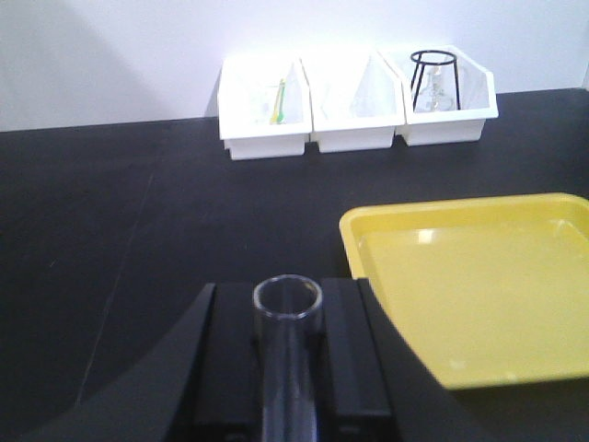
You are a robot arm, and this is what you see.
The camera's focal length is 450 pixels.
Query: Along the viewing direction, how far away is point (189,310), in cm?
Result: 10.1 cm
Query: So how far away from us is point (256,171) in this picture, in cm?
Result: 76.9 cm
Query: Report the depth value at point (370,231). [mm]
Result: 607 mm
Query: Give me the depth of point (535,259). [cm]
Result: 55.7 cm
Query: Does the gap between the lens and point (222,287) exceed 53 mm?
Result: yep
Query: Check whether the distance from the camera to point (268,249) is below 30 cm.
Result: nope
